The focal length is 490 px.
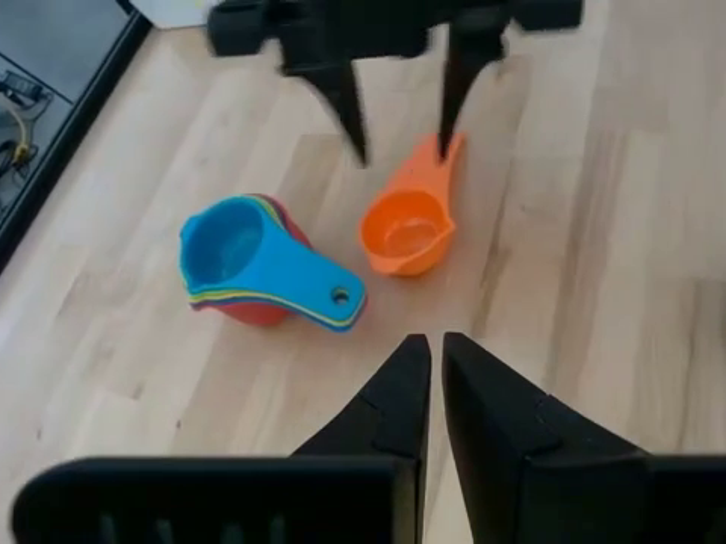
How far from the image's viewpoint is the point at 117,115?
1.873 feet

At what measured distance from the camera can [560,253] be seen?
0.297 meters

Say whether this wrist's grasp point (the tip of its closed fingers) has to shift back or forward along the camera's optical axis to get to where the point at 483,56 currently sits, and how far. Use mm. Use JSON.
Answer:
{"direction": "forward", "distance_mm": 127}

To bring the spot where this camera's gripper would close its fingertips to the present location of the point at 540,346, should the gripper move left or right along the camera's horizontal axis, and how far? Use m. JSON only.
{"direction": "right", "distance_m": 0.086}

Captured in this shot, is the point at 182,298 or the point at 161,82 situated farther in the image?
the point at 161,82

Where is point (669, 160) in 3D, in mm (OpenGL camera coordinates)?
(192, 70, -295)

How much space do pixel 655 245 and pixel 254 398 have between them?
0.894ft

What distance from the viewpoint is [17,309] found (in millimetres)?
486

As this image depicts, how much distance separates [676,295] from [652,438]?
8.0 cm

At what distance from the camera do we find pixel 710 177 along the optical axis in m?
0.280

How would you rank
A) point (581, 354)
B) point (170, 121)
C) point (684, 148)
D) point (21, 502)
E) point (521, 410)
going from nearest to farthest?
1. point (21, 502)
2. point (521, 410)
3. point (581, 354)
4. point (684, 148)
5. point (170, 121)

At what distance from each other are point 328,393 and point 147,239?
24.6 cm

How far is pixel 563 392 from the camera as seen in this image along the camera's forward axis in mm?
262

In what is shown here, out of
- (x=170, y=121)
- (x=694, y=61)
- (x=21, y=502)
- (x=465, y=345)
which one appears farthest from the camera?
(x=170, y=121)

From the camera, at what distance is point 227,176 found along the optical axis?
45.2 cm

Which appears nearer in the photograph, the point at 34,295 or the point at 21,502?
the point at 21,502

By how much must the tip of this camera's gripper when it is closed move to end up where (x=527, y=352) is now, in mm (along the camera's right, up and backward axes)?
(79, -27, -171)

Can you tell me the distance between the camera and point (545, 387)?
0.877 ft

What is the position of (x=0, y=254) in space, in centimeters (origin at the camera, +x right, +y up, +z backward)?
(-36.9, 1.8, -52.0)

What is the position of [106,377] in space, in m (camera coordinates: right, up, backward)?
(-0.204, -0.084, -0.402)

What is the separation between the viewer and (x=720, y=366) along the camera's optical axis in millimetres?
238

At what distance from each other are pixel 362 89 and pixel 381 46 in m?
0.253

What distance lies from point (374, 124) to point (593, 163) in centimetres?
17.8

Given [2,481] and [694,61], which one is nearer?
[694,61]

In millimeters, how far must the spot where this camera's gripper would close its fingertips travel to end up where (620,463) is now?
72

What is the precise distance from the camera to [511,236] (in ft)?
1.034

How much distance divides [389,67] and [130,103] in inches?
12.54
